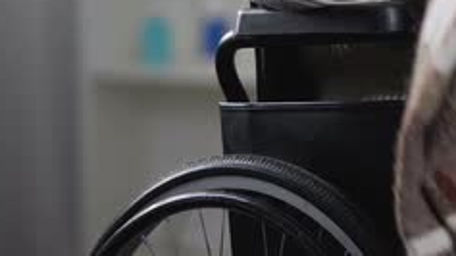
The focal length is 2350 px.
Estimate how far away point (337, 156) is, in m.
2.822
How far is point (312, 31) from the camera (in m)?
2.763
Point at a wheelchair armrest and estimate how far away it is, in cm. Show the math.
Location: (310, 33)
Endpoints: (216, 54), (422, 6)
Apparent size = √((422 − 216)² + (54 − 6)²) = 212 px
Real size ≈ 24.8 cm
Depth = focal length × real size / apparent size = 2350 × 24.8 / 212 = 274.9 cm
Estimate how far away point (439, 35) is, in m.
2.395
